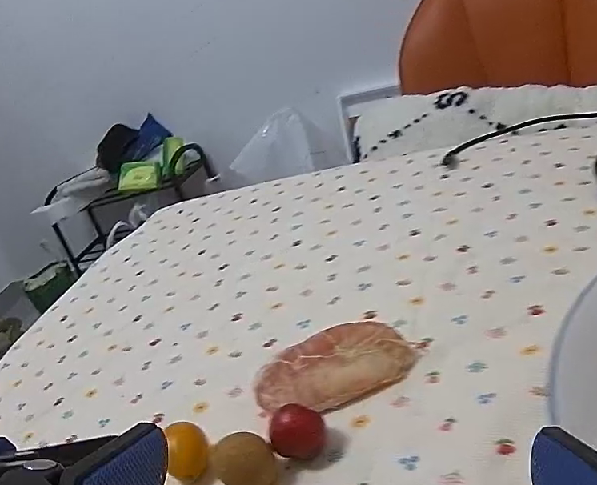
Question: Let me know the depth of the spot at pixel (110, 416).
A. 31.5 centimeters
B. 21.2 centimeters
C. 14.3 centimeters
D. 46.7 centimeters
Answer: A.

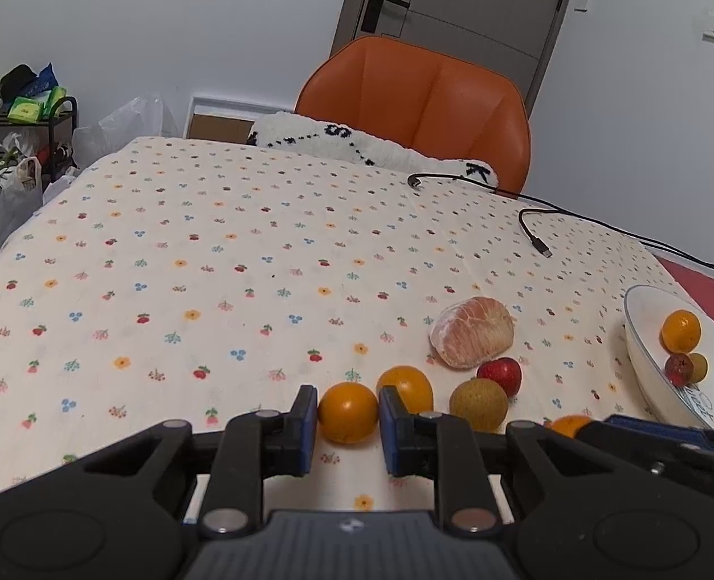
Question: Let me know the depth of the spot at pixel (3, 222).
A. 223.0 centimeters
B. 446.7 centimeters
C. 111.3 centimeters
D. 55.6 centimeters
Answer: C.

